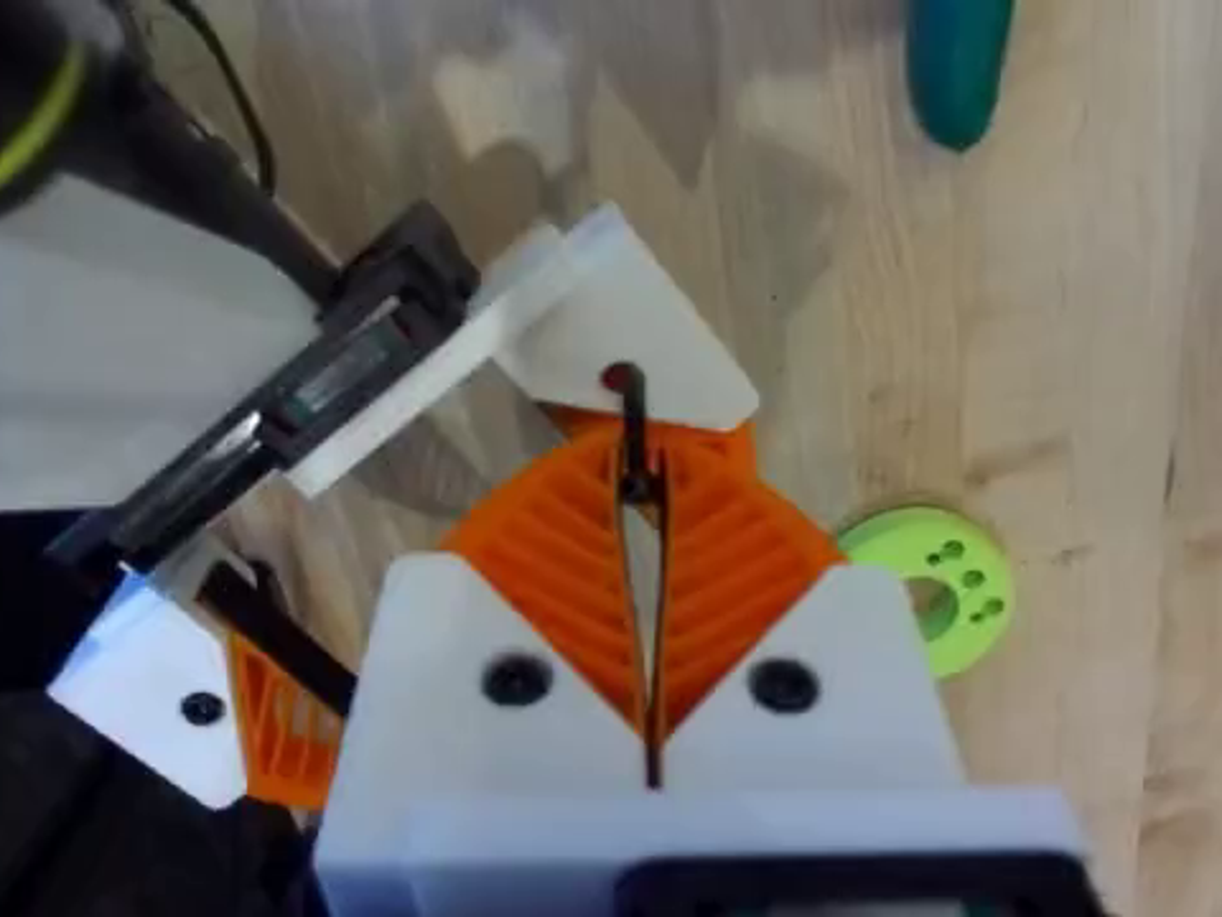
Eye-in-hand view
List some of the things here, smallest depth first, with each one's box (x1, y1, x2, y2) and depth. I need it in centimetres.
black clamp: [53, 204, 479, 571], 17.9 cm
teal plastic object: [906, 0, 1013, 150], 30.8 cm
lime green disc: [838, 507, 1013, 678], 41.1 cm

